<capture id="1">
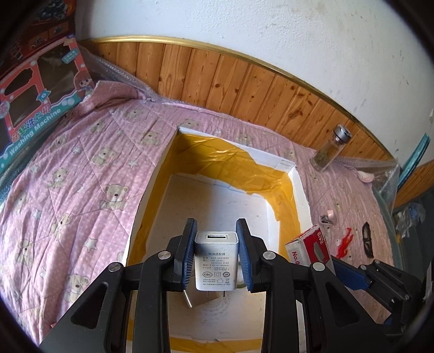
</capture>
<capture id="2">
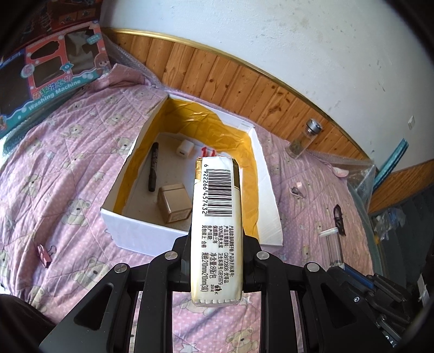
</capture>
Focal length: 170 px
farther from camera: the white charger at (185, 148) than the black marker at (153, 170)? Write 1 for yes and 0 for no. 1
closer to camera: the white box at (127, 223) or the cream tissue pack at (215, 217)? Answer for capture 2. The cream tissue pack.
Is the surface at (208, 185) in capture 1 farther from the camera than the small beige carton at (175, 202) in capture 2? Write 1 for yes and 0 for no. 1
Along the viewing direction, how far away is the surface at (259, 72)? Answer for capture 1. 17.2 in.
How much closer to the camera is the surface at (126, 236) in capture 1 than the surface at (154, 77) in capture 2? 12.7 in.
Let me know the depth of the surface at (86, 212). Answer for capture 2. 8.8 in.
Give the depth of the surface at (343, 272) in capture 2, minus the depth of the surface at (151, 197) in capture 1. -4.7 in.
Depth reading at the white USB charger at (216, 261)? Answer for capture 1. 3.9 in.
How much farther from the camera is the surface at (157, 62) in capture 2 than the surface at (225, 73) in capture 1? 3.1 in.
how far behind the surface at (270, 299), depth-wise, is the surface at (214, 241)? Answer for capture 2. 0.8 in.
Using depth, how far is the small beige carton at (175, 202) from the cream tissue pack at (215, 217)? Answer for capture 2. 7.8 in.
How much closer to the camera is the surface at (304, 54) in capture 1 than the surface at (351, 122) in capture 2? 10.2 in.
